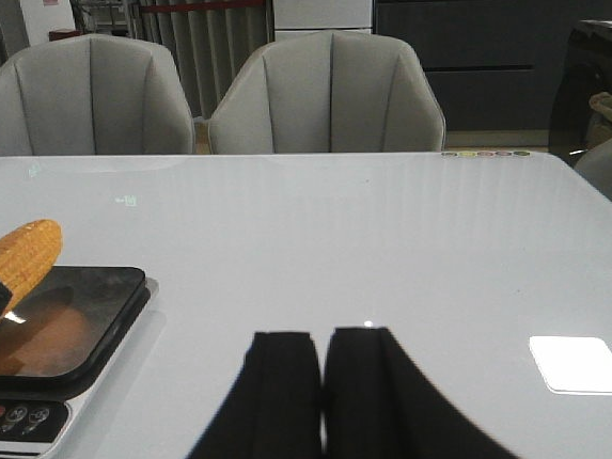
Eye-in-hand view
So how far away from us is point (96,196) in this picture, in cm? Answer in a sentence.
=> Point (96,196) sits 74.4 centimetres from the camera.
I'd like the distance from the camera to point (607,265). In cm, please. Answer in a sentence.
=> Point (607,265) is at a depth of 54.3 centimetres.
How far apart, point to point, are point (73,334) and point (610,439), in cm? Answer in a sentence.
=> Measured point to point, point (73,334) and point (610,439) are 37.2 centimetres apart.
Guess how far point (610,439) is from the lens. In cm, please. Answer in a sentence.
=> The camera is separated from point (610,439) by 34.1 centimetres.
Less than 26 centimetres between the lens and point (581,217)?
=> no
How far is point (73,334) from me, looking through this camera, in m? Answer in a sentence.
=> The camera is separated from point (73,334) by 0.384 metres.
